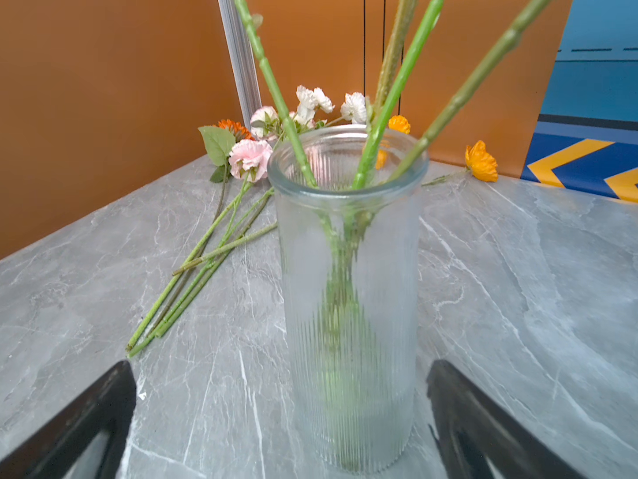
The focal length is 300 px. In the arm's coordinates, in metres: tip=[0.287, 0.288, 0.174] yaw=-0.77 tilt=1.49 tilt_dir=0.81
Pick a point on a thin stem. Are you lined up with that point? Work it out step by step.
Thin stem: pixel (377, 130)
Spot straight below the gripper: below the picture
Offset right in the picture ~ 0.052 m
Offset up in the picture ~ 0.071 m
Picture right, in the arm's axes = (cos(yaw), sin(yaw)) = (cos(-0.77), sin(-0.77)) = (0.718, -0.696)
Picture up, in the arm's axes = (-sin(yaw), cos(yaw)) = (0.696, 0.718)
Move = offset right * picture right + offset up * picture up = 0.052 * (0.718, -0.696) + 0.071 * (0.696, 0.718) = (0.087, 0.015) m
Goal = tip + move = (0.287, 0.288) + (0.087, 0.015) = (0.374, 0.303) m
Distance to move = sqrt(0.087**2 + 0.015**2) = 0.088 m
Lined up (within 0.02 m)? 0.088 >= 0.02, so no
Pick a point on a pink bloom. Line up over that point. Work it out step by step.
Pink bloom: pixel (251, 152)
Spot straight below the gripper: below the picture
Offset right in the picture ~ -0.055 m
Offset up in the picture ~ 0.398 m
Picture right, in the arm's axes = (cos(yaw), sin(yaw)) = (cos(-0.77), sin(-0.77)) = (0.718, -0.696)
Picture up, in the arm's axes = (-sin(yaw), cos(yaw)) = (0.696, 0.718)
Move = offset right * picture right + offset up * picture up = -0.055 * (0.718, -0.696) + 0.398 * (0.696, 0.718) = (0.238, 0.324) m
Goal = tip + move = (0.287, 0.288) + (0.238, 0.324) = (0.525, 0.612) m
Distance to move = sqrt(0.238**2 + 0.324**2) = 0.402 m
Lined up before the move (within 0.02 m)? 0.402 >= 0.02, so no
